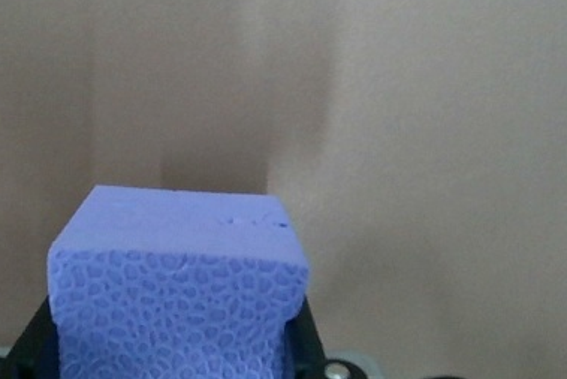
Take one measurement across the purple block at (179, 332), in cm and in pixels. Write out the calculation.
Physical span ≈ 5.4 cm
Opposite edges: (58, 329), (281, 335)
Apparent span = sqrt((281 - 58)^2 + (335 - 329)^2) = 223 px
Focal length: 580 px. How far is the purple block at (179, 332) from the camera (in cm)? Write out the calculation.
Distance from the camera = focal length * physical span / apparent span = 580 * 5.4 / 223 = 14.0 cm
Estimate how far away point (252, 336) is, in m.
0.140
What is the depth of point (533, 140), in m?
0.200
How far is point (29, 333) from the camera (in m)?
0.133
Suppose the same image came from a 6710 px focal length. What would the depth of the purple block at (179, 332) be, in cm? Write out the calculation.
Distance from the camera = focal length * physical span / apparent span = 6710 * 5.4 / 223 = 162.5 cm
